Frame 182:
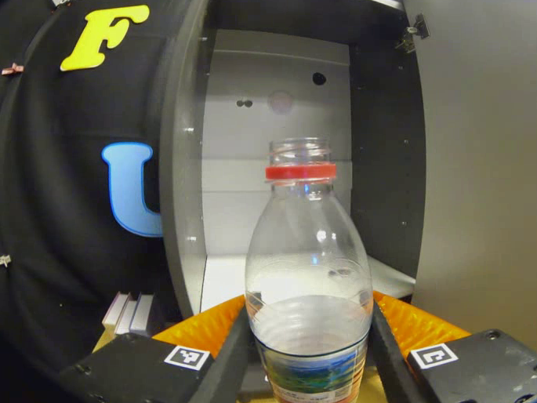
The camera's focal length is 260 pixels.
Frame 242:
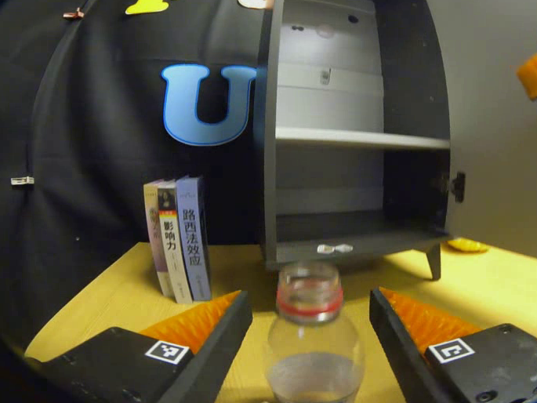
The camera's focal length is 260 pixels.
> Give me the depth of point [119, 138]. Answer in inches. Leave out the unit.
27.5
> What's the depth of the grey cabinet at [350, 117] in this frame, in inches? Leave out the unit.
24.1
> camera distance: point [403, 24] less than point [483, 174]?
no
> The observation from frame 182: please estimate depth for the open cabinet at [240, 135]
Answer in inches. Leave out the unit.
21.0
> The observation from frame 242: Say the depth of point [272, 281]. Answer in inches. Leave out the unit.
21.8
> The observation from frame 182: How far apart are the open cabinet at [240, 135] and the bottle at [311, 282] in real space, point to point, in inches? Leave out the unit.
19.3
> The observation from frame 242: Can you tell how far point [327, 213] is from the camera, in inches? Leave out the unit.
24.9
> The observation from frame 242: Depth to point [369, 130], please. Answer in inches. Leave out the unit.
24.8
